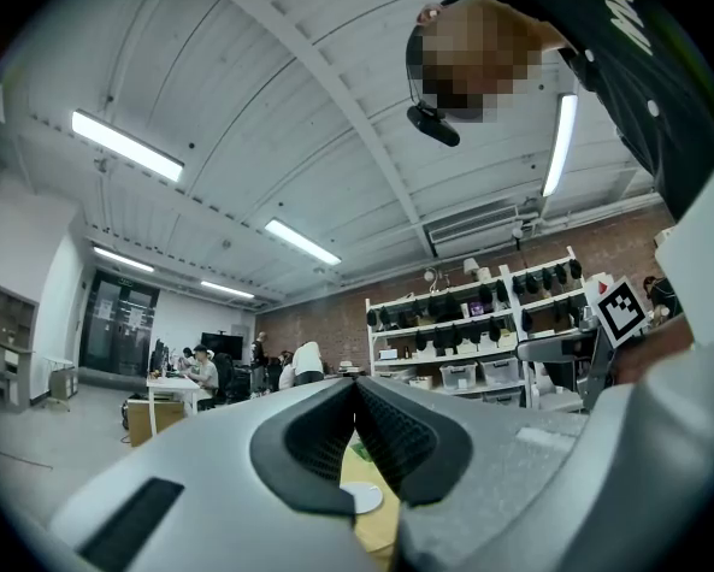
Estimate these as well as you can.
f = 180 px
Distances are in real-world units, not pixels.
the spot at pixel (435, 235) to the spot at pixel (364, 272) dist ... 1.91 meters
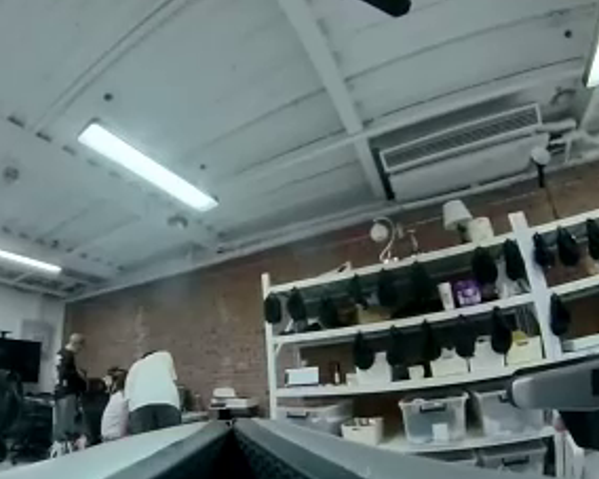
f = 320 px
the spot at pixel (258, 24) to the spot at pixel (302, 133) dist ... 1.01 meters
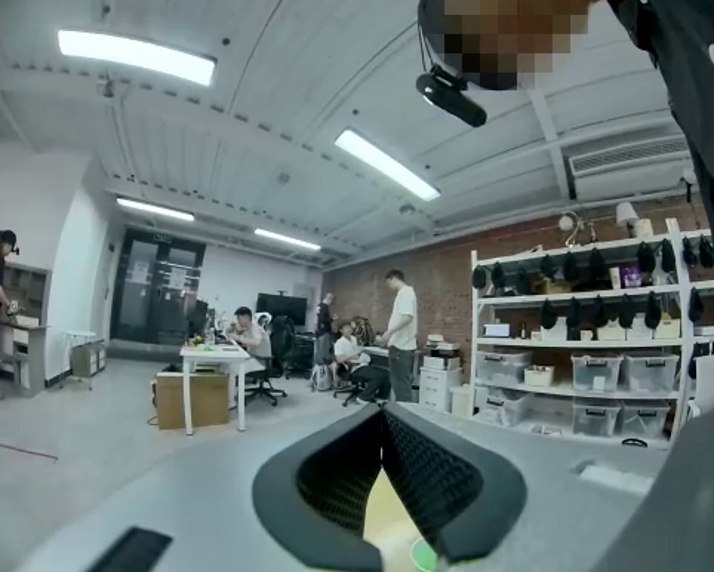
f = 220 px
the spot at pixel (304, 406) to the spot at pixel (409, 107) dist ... 3.52 meters
